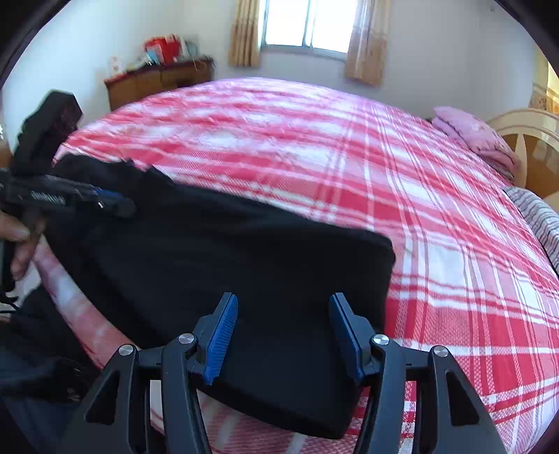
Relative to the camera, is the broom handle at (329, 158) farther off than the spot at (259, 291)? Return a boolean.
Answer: I don't see the broom handle anywhere in the frame.
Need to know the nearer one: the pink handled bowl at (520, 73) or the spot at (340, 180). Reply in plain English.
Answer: No pink handled bowl in view, so I can't say.
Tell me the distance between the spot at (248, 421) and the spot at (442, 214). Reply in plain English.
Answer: My estimate is 0.302m.
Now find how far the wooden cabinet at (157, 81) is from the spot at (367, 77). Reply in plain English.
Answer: Looks like 1.962m.
